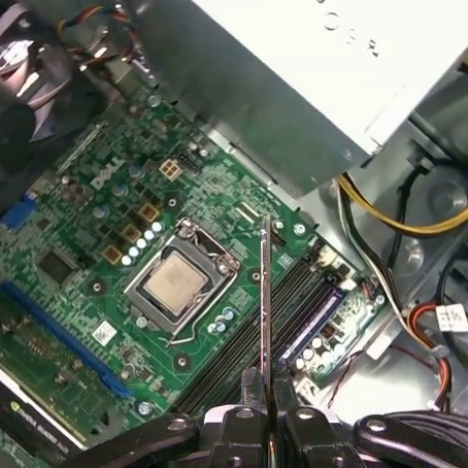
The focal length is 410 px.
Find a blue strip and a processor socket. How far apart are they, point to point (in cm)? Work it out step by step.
Blue strip: pixel (8, 287), depth ≈ 26.0 cm
Processor socket: pixel (192, 271), depth ≈ 26.9 cm
Difference in the image plane ≈ 11.8 cm
Depth difference = 26.9 - 26.0 = 0.9 cm
Total distance = sqrt(difference in the image plane^2 + depth difference^2) = sqrt(11.8^2 + 0.9^2) = 11.8 cm
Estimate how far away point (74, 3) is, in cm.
19.7
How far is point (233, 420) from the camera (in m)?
0.110
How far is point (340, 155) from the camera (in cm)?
15.8
